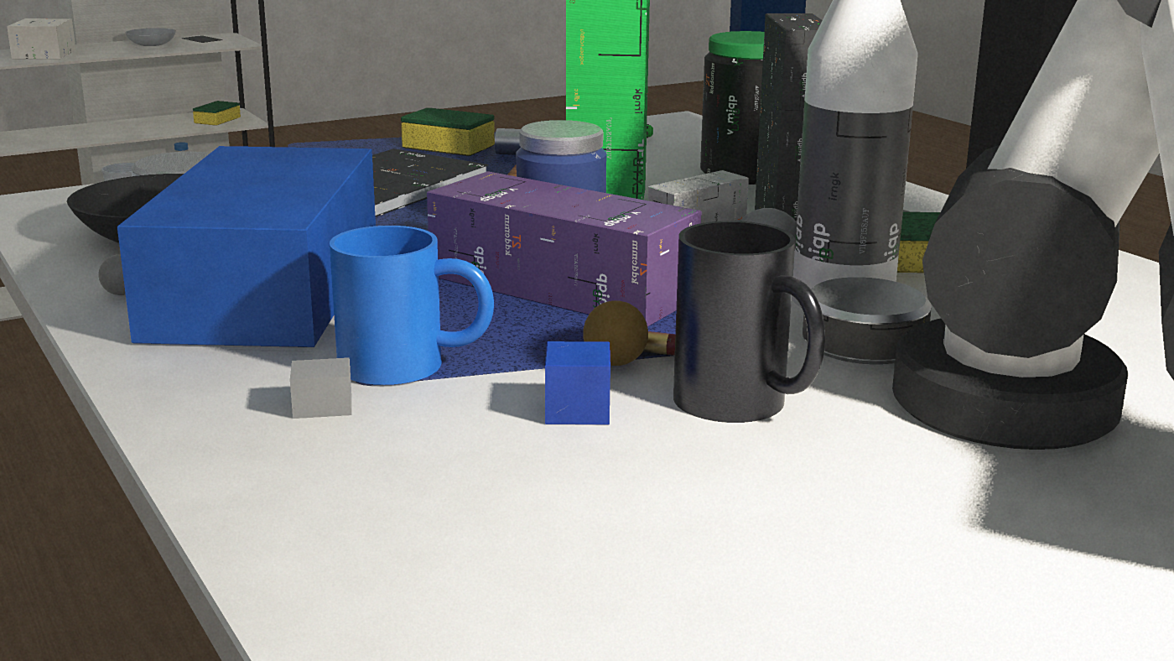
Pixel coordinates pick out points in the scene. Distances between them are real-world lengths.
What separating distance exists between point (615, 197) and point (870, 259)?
195mm

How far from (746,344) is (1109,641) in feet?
0.887

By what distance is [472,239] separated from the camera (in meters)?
1.016

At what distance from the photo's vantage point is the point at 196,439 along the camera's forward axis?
0.782 m

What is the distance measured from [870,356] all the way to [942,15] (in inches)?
161.42

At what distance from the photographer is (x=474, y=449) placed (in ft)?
2.539

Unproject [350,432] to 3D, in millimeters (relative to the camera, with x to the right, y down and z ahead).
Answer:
(-140, 60, 793)

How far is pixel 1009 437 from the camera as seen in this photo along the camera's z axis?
77.4 centimetres

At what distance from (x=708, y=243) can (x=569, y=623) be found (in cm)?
30.4

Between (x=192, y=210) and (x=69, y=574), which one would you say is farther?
(x=69, y=574)

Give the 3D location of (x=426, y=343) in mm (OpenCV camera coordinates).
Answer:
(-102, 8, 859)

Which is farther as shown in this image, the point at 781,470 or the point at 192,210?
the point at 192,210

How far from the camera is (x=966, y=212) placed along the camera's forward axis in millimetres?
751

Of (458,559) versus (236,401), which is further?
(236,401)

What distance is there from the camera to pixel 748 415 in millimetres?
809

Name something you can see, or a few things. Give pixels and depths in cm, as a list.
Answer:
- block (577, 382): 79.5 cm
- box (244, 247): 88.8 cm

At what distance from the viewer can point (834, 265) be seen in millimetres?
968

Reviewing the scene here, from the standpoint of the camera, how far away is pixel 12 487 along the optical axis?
214.6cm
